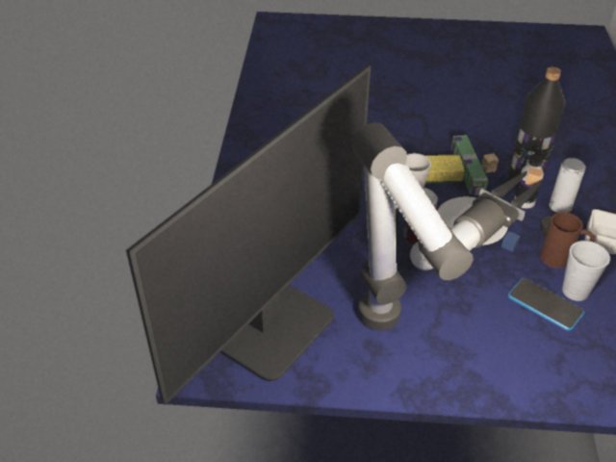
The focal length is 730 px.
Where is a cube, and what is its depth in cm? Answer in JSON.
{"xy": [510, 241], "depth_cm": 165.4}
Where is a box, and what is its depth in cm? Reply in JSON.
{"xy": [470, 165], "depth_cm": 182.2}
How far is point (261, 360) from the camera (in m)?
1.434
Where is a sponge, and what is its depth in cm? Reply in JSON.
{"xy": [445, 169], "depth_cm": 181.8}
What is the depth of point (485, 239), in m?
1.294
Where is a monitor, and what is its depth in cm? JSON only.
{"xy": [252, 249], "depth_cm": 127.9}
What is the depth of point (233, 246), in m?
1.220
